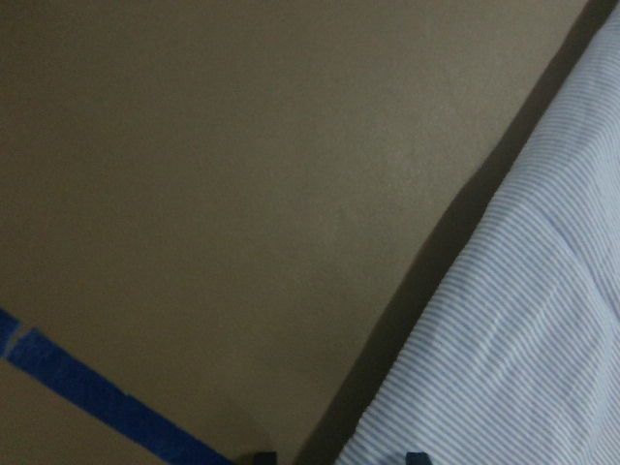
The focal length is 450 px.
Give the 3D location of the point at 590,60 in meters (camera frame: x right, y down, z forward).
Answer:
(0.132, -0.082, 0.211)

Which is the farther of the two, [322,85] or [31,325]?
[322,85]

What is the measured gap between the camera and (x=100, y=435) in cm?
13.3

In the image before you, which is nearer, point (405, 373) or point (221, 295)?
point (221, 295)

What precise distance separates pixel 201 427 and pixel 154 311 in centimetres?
4.1

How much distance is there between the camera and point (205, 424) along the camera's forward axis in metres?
0.144

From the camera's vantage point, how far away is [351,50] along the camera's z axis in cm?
16.5

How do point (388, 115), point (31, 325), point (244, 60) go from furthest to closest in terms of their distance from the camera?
point (388, 115), point (244, 60), point (31, 325)

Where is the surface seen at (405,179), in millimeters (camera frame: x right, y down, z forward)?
(36, -21, 173)

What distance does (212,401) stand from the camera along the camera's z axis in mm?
144

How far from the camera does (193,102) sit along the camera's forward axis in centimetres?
14.2

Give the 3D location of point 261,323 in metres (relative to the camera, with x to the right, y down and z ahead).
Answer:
(-0.016, 0.029, 0.150)

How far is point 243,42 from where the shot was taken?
0.149 metres

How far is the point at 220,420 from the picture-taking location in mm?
146

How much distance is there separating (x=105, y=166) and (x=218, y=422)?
0.088 m

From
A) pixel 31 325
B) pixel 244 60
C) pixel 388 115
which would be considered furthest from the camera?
pixel 388 115

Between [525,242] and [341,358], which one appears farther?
[525,242]

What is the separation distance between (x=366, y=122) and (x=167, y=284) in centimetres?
9.1

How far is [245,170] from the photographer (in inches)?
5.81

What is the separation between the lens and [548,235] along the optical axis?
19.1 centimetres

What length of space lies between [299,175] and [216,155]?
0.029 metres

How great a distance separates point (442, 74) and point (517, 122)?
0.146 ft

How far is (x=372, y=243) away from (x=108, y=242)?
0.292 ft
